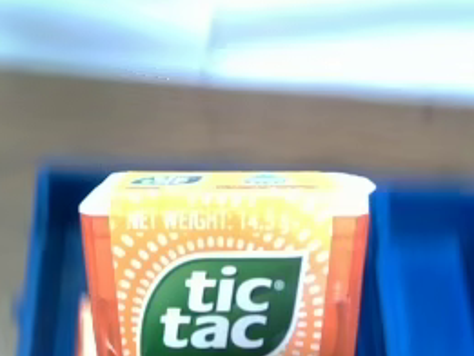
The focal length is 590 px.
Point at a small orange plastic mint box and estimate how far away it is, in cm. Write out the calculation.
Pixel: (224, 251)
Edges: (95, 349), (353, 349)
Apparent span = 353 − 95 = 258 px
Physical span ≈ 3.1 cm
Depth = focal length × physical span ÷ apparent span = 590 × 3.1 ÷ 258 = 7.1 cm
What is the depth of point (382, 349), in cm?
30.7
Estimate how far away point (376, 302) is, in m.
0.314
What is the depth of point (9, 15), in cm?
37.6
